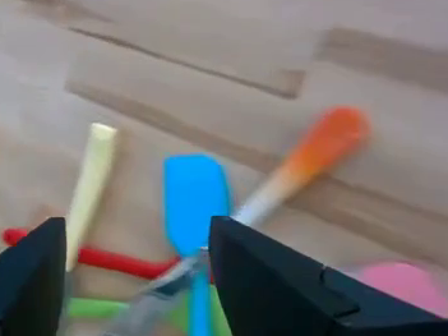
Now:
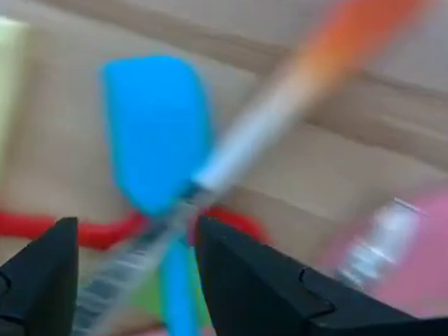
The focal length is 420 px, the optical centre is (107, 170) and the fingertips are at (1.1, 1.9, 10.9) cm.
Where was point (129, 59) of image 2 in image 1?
[181, 156]
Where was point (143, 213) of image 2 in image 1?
[180, 256]
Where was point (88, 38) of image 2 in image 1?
[156, 141]
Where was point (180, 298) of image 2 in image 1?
[201, 323]
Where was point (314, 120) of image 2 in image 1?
[296, 205]
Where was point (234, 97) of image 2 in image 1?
[245, 185]
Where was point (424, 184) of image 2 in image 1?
[377, 257]
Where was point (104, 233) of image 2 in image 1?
[153, 268]
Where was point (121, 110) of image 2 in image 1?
[173, 186]
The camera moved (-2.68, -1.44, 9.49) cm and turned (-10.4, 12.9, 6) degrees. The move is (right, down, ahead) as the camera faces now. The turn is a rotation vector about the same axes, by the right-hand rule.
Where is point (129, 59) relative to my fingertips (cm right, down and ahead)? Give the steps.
In image 1: (181, 156)
Lens distortion: small
Without the rotation = (181, 156) rotated by (10.4, -12.9, -6) degrees = (80, 76)
Shift in x = 80 - 129 = -49 px
Pixels from centre = 80 - 107 = -27 px
Depth = (focal length · move right - pixels from centre · move ahead) / shift = (420 · (-2.68) - (-27) · 9.49) / (-49) = (-1125.6 - (-256.23)) / (-49) = -869.37 / (-49) = 17.7 cm
Right of the camera = (x - centre x) · depth / focal length = (129 - 107) · 17.7 / 420 = 0.9 cm
Down from the camera = (y - centre y) · depth / focal length = (59 - 170) · 17.7 / 420 = -4.7 cm
From the fingertips = (right, down, depth) - fingertips = (0.9, -4.7, 17.7) - (1.1, 1.9, 10.9) = (-0.2, -6.6, 6.8) cm
Between the fingers? no
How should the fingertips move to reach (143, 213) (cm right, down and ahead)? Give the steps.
In image 1: (180, 256)
Lens distortion: small
Without the rotation = (180, 256) rotated by (10.4, -12.9, -6) degrees = (88, 175)
Shift in x = 88 - 143 = -55 px
Pixels from centre = 88 - 107 = -19 px
Depth = (focal length · move right - pixels from centre · move ahead) / shift = (420 · (-2.68) - (-19) · 9.49) / (-55) = (-1125.6 - (-180.31)) / (-55) = -945.29 / (-55) = 17.2 cm
Right of the camera = (x - centre x) · depth / focal length = (143 - 107) · 17.2 / 420 = 1.5 cm
Down from the camera = (y - centre y) · depth / focal length = (213 - 170) · 17.2 / 420 = 1.8 cm
From the fingertips = (right, down, depth) - fingertips = (1.5, 1.8, 17.2) - (1.1, 1.9, 10.9) = (0.4, -0.1, 6.3) cm
Between the fingers? no
